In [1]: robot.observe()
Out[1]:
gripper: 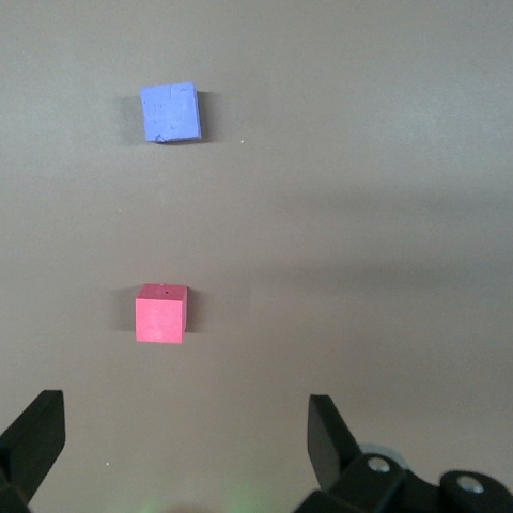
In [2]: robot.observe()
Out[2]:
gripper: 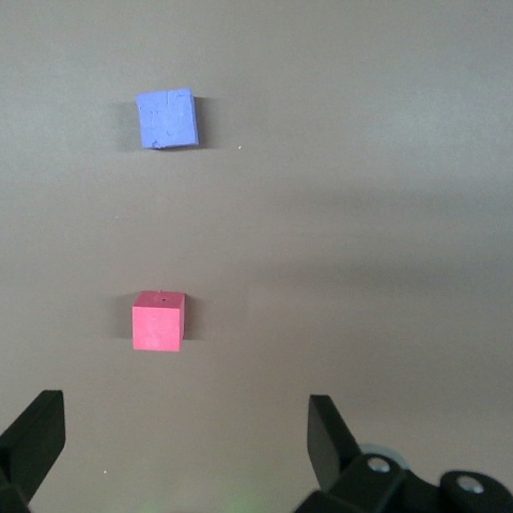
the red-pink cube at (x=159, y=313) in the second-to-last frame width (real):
6.5cm
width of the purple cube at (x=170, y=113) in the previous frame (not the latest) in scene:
6.5cm
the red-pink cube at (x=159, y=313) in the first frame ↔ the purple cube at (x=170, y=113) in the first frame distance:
24.1cm
